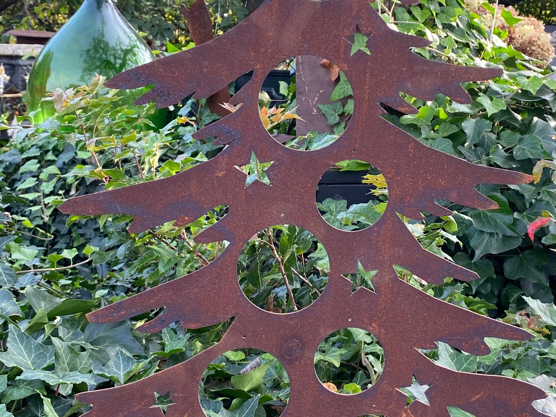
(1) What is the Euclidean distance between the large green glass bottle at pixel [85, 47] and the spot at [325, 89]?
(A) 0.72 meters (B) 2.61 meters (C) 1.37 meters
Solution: C
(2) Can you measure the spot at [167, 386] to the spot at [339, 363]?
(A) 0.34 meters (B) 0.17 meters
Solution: A
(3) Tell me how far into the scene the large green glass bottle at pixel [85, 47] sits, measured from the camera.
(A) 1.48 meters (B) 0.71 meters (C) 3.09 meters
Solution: C
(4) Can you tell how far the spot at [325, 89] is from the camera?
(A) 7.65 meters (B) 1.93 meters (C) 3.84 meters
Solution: B
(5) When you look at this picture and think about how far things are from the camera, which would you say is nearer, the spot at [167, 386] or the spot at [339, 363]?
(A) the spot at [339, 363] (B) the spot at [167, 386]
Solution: B
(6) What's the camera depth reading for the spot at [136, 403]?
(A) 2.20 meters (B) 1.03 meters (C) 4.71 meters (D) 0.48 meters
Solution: B
